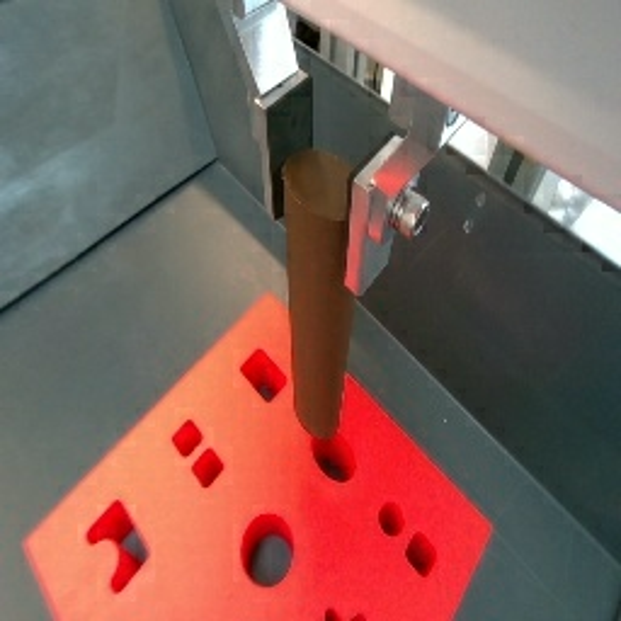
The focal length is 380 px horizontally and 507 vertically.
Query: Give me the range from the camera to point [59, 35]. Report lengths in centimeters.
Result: 42.2 cm
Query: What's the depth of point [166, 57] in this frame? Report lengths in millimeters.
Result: 479 mm
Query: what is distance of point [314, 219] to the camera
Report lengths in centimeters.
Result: 13.7 cm
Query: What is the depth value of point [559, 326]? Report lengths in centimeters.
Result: 27.3 cm
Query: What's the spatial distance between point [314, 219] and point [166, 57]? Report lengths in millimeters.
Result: 443 mm
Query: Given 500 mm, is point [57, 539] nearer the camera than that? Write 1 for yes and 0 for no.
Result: 1
